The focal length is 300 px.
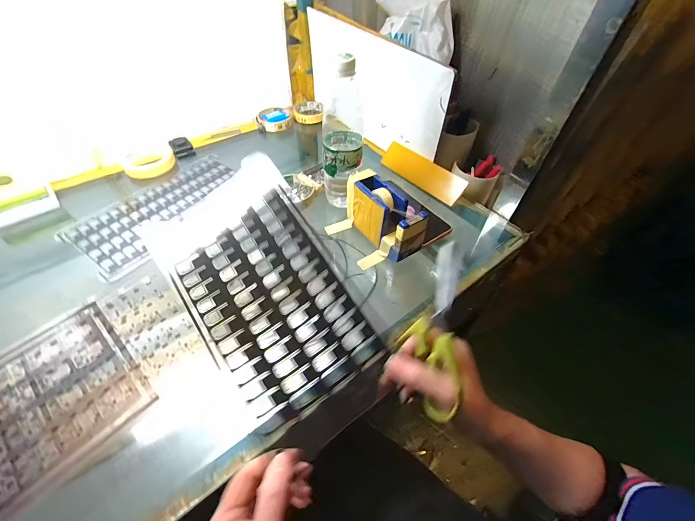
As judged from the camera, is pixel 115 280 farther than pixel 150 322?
Yes

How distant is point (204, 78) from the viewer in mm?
737

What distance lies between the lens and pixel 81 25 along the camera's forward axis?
1.941ft

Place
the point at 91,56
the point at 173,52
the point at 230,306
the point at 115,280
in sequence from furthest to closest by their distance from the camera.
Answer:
the point at 173,52
the point at 91,56
the point at 115,280
the point at 230,306

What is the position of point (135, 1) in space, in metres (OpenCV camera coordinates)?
(-0.431, -0.526, 0.616)

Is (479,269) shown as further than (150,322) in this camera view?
Yes

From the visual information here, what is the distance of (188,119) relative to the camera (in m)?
0.76

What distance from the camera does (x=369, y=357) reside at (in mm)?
298

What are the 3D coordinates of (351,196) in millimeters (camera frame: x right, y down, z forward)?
(7, -101, 478)

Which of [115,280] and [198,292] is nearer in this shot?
[198,292]

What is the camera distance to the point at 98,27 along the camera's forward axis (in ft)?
1.99

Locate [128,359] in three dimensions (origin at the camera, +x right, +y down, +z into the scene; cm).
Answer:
(-25.5, 11.5, 35.4)

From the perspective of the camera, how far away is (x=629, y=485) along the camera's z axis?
29.6cm

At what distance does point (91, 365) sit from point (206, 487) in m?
0.20

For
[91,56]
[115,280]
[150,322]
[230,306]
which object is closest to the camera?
[230,306]

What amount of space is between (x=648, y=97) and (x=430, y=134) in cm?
36.7

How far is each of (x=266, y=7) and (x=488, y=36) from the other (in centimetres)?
47.9

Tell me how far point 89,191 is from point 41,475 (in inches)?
21.19

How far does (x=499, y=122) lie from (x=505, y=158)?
6.8cm

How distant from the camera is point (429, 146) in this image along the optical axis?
573mm

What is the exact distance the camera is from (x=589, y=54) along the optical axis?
1.159 ft

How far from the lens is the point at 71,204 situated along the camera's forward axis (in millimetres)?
594

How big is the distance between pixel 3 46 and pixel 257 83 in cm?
45.3
